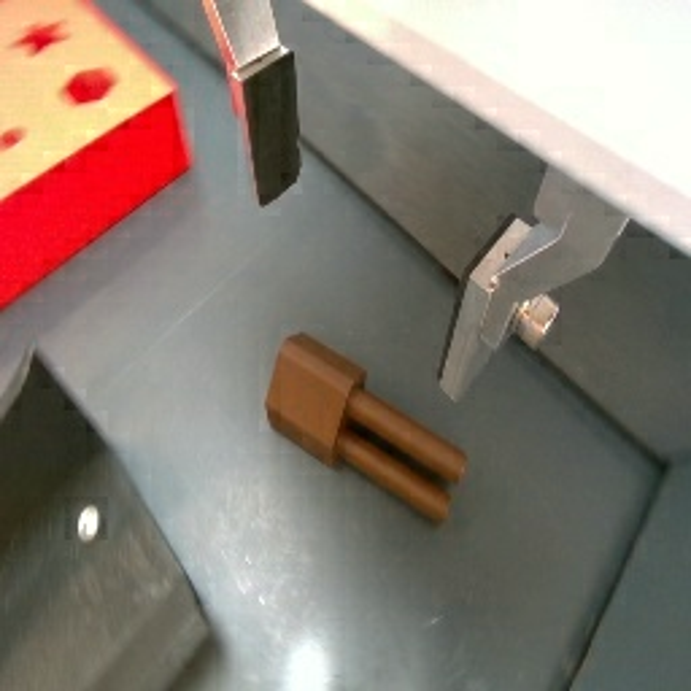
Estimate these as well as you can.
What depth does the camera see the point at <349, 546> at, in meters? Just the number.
0.211

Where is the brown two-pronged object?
It is lying on the grey surface, below the gripper fingers.

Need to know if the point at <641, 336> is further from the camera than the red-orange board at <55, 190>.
No.

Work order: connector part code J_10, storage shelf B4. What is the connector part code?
The connector part code is J_10.

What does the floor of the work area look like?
It is a smooth, slightly shiny grey surface.

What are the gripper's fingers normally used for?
They are used for grasping and holding objects.

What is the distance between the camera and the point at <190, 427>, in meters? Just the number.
0.237

